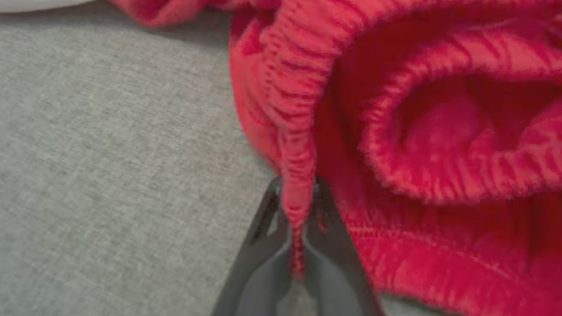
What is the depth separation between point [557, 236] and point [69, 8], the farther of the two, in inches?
3.1
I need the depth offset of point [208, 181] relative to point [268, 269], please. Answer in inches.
1.6
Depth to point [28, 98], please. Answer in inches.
5.5
